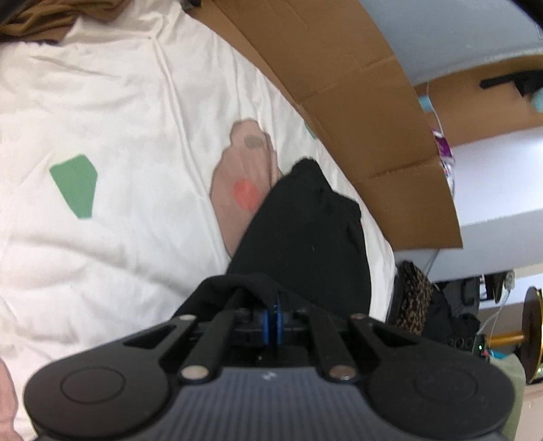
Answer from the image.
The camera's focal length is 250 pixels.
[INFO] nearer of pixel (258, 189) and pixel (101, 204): pixel (101, 204)
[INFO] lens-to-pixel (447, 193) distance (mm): 400
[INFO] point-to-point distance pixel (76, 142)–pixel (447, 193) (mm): 575
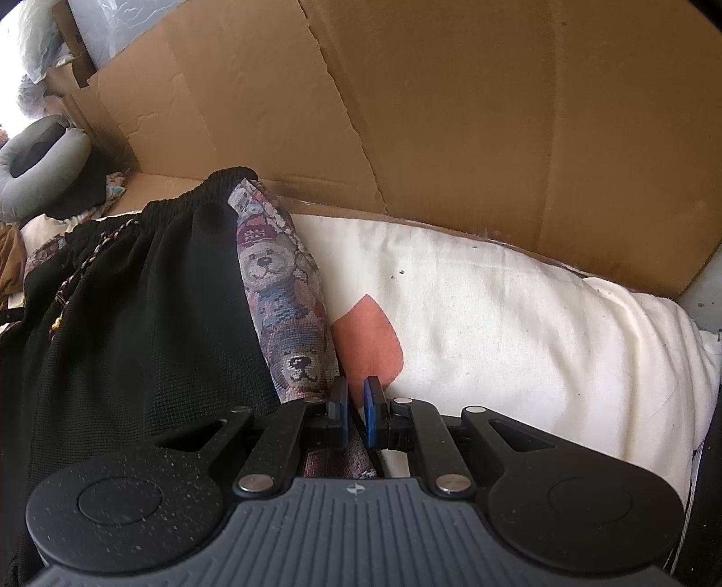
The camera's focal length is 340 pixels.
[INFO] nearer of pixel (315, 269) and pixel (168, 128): pixel (315, 269)
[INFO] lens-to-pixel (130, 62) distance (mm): 237
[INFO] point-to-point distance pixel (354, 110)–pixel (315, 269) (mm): 100
